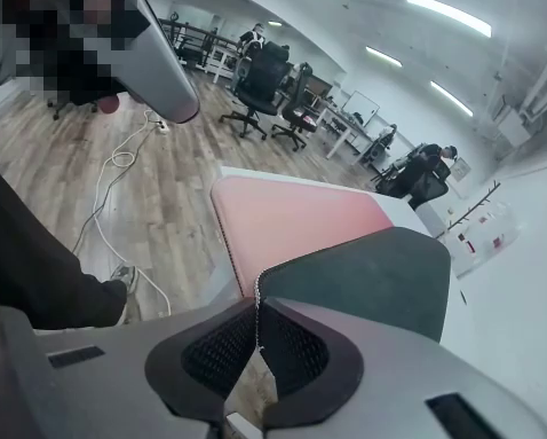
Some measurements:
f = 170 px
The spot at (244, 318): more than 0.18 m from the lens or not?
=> Nope.
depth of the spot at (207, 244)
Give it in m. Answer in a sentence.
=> From the lens, the spot at (207, 244) is about 0.937 m away.
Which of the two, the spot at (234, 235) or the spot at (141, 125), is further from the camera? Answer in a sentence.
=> Out of the spot at (234, 235) and the spot at (141, 125), the one further from the camera is the spot at (141, 125).
